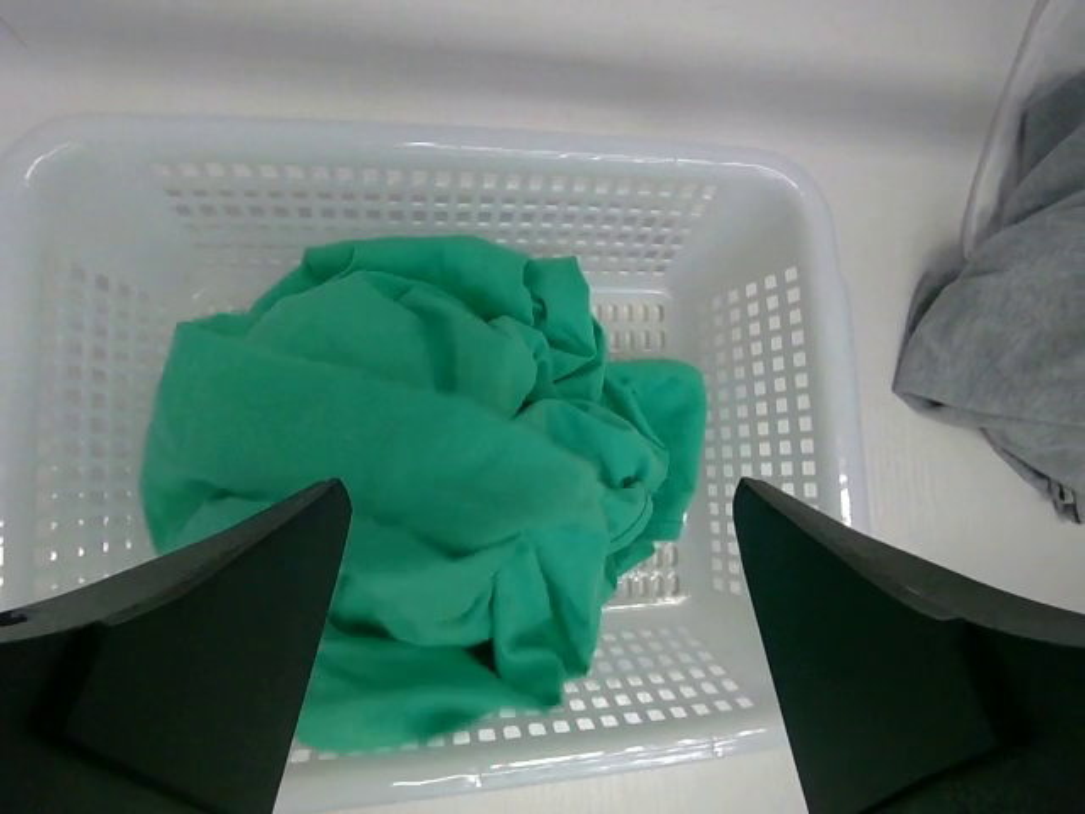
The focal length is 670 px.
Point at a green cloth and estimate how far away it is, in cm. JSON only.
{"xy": [428, 372], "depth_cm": 28.2}
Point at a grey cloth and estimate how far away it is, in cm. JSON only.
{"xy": [992, 355], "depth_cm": 40.5}
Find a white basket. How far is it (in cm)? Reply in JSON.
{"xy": [141, 224], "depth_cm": 28.9}
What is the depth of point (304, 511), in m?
0.124
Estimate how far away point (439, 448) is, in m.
0.252
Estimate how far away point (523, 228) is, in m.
0.331
